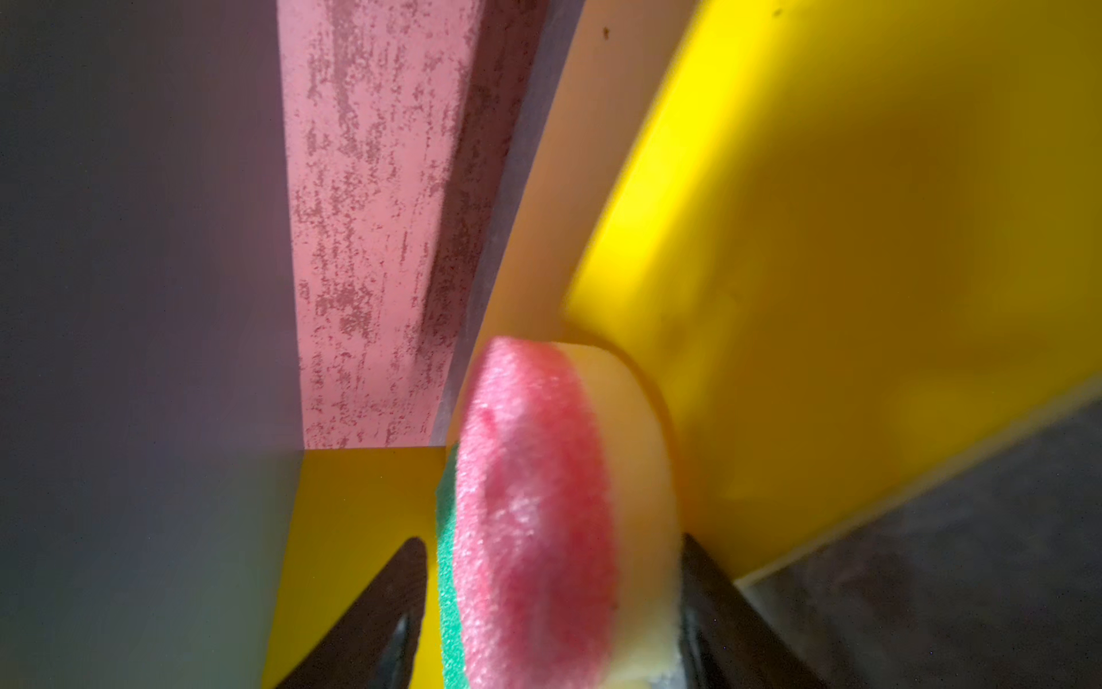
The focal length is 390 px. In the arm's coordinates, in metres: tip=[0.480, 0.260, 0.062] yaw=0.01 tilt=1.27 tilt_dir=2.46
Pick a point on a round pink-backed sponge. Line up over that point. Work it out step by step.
Round pink-backed sponge: at (531, 507)
Going straight down, the gripper lands at: (538, 555)
Offset right in the picture ~ 0.007 m
Offset up in the picture ~ 0.012 m
Picture right, in the arm's axes = (cos(yaw), sin(yaw)) = (cos(0.01), sin(0.01)) = (1.000, 0.010)
Picture up, in the arm's axes = (-sin(yaw), cos(yaw)) = (-0.010, 1.000)
Move = offset right * picture right + offset up * picture up = 0.007 * (1.000, 0.010) + 0.012 * (-0.010, 1.000) = (0.007, 0.012) m
Goal = tip + move = (0.480, 0.260) + (0.007, 0.012) = (0.487, 0.272) m
Length of the move = sqrt(0.007**2 + 0.012**2) = 0.014 m
Lined up to begin with (within 0.02 m)? 0.014 < 0.02, so yes
